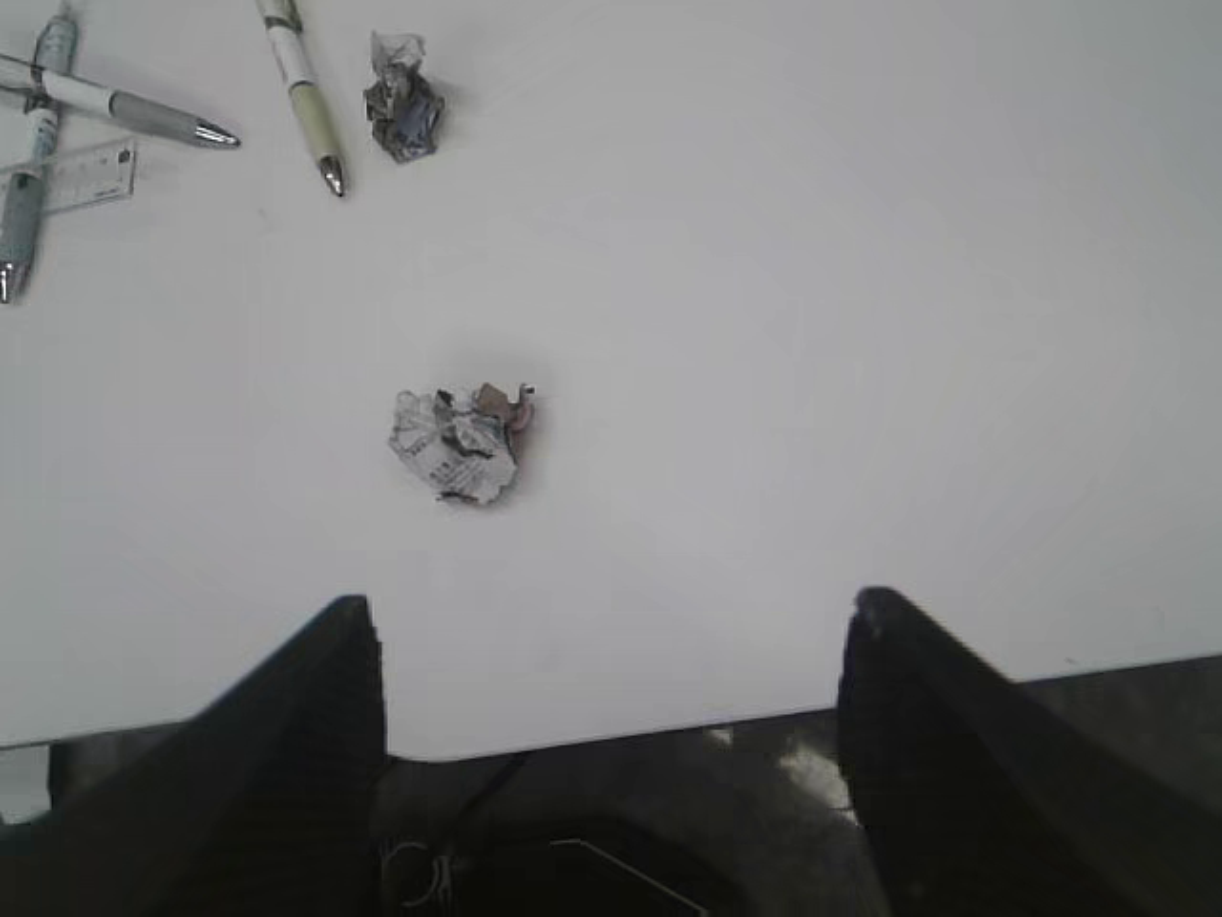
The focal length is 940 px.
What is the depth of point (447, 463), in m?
0.32
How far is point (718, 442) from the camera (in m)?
0.33
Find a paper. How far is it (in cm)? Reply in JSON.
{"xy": [455, 438], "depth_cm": 31.2}
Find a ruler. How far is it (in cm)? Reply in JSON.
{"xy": [86, 176], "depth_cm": 38.7}
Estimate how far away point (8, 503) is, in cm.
36.1
